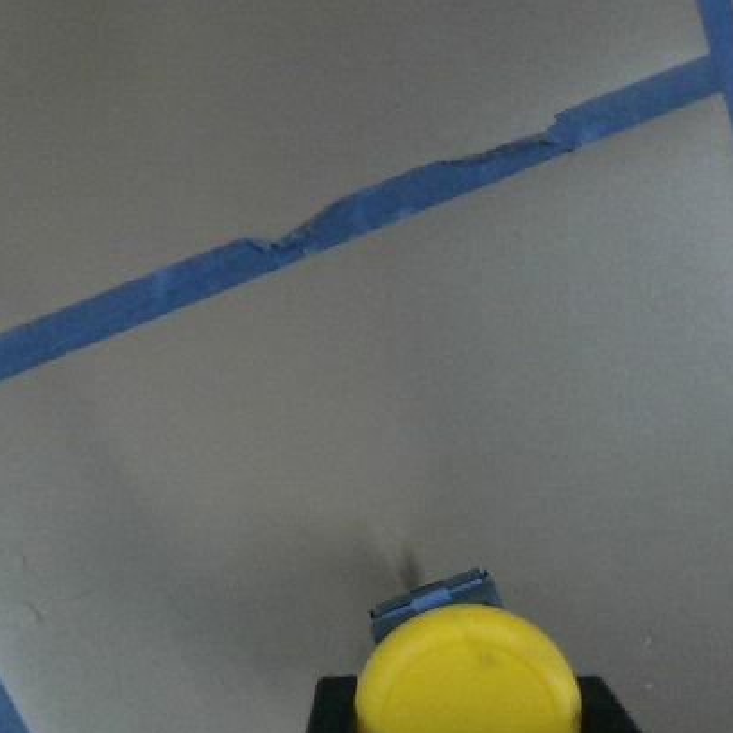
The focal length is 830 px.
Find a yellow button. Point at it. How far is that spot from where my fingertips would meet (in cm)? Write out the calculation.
Where the fingertips would meet: at (462, 732), depth ≈ 16.0 cm
Yellow button: at (470, 703), depth ≈ 14.3 cm
Ahead = object depth - fingertip depth = 14.3 - 16.0 = -1.7 cm
Right of the fingertips ≈ 0.0 cm
Down from the fingertips ≈ -1.1 cm
Distance = √(ahead² + right² + down²) = √((-1.7)² + 0.0² + (-1.1)²) = 2.0 cm
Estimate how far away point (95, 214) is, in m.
0.19
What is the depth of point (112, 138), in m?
0.19
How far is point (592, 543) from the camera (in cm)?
23.5
